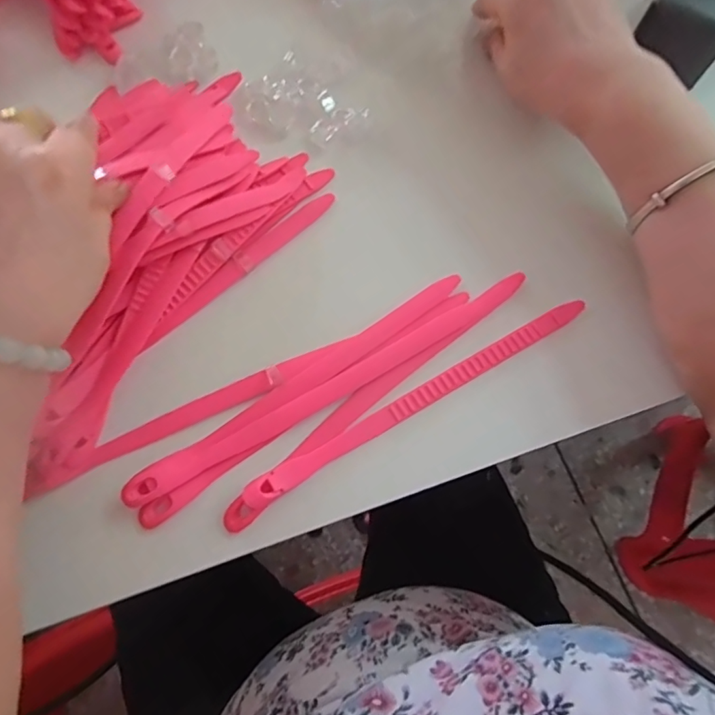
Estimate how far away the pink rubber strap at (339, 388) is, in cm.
29.6
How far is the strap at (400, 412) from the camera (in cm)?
28.7
